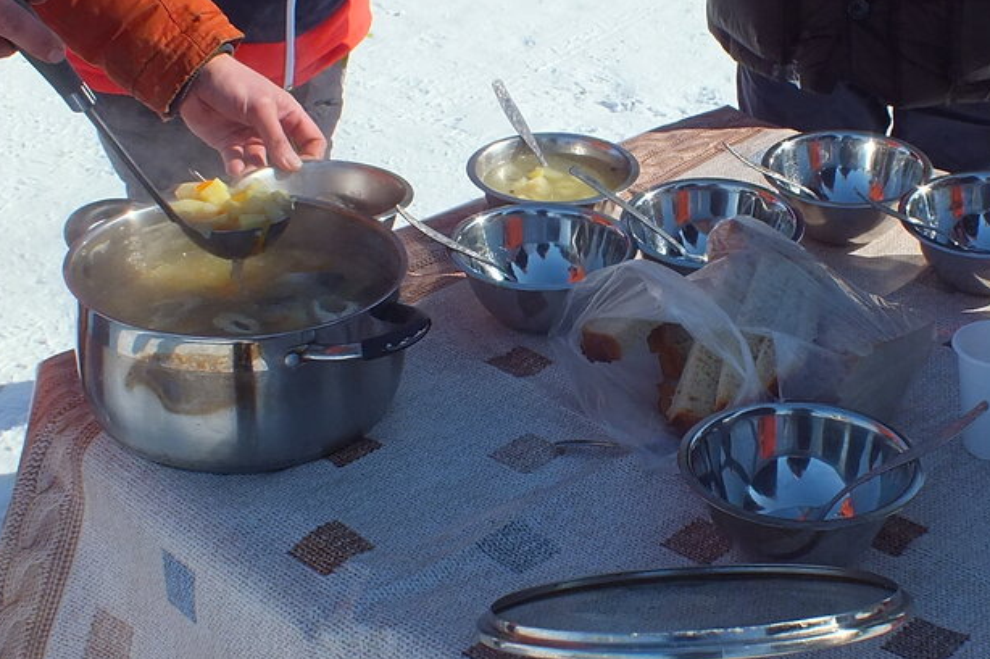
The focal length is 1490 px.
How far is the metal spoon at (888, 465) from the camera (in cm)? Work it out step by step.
Edge pixels: (805, 520), (989, 405)
Real span across the view: about 18.1 cm
Apparent span = sqrt((989 - 805)^2 + (520 - 405)^2) = 217 px
Depth = focal length * real span / apparent span = 1490 * 18.1 / 217 = 124.3 cm
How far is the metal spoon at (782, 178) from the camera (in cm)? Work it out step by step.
Edge pixels: (726, 149), (826, 200)
Real span across the view: about 13.6 cm
Apparent span = sqrt((826 - 726)^2 + (200 - 149)^2) = 112 px
Depth = focal length * real span / apparent span = 1490 * 13.6 / 112 = 180.9 cm
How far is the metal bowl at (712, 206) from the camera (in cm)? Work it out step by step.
Edge pixels: (635, 245), (786, 202)
Real span across the view: about 18.8 cm
Apparent span = sqrt((786 - 635)^2 + (245 - 202)^2) = 157 px
Depth = focal length * real span / apparent span = 1490 * 18.8 / 157 = 178.4 cm
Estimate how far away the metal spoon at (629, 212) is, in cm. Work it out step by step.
Edge pixels: (569, 166), (691, 257)
Real span across the view: about 17.2 cm
Apparent span = sqrt((691 - 569)^2 + (257 - 166)^2) = 152 px
Depth = focal length * real span / apparent span = 1490 * 17.2 / 152 = 168.6 cm
